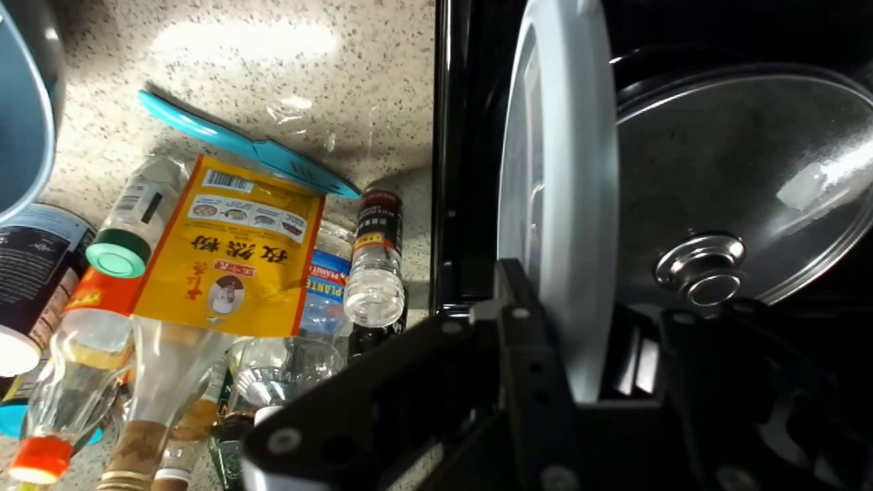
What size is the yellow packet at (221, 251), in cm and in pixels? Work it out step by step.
True size ≈ 11.5 cm
Edges: (164, 233), (306, 278)
Size in pixels = √((306 - 164)² + (278 - 233)²) = 149 px
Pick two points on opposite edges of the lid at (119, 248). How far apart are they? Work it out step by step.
True size ≈ 3.8 cm
Edges: (110, 275), (126, 230)
Size in pixels = √((126 - 110)² + (275 - 230)²) = 48 px
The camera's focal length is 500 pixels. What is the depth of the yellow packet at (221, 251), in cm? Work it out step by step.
Depth = focal length · true size / size in pixels = 500 · 11.5 / 149 = 38.6 cm
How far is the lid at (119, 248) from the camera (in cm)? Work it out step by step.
Depth = focal length · true size / size in pixels = 500 · 3.8 / 48 = 39.6 cm
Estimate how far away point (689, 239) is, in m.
0.35
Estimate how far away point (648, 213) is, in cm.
34.5
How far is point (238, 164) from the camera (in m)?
0.46
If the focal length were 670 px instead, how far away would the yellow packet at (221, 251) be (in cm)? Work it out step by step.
Depth = focal length · true size / size in pixels = 670 · 11.5 / 149 = 51.7 cm
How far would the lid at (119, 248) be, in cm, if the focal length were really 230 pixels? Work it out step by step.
Depth = focal length · true size / size in pixels = 230 · 3.8 / 48 = 18.2 cm
